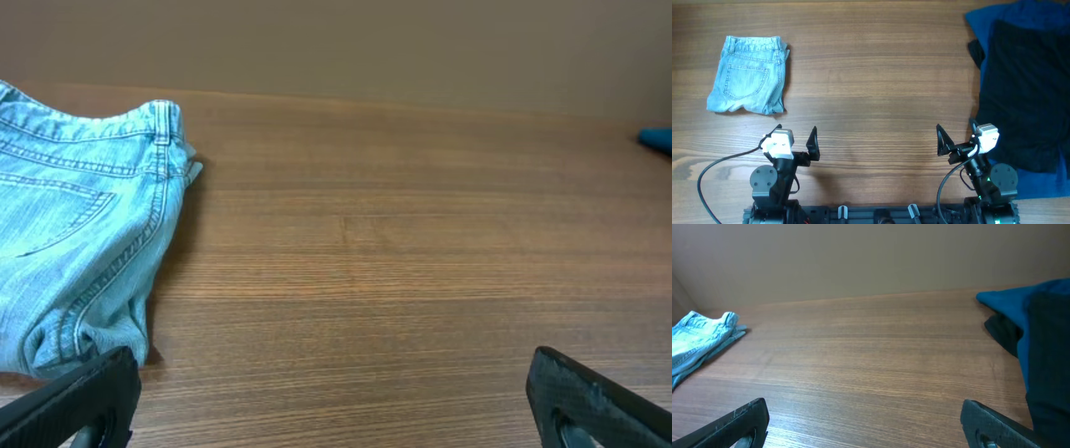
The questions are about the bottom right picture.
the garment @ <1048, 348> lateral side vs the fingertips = right
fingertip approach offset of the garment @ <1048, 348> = 18.1 cm
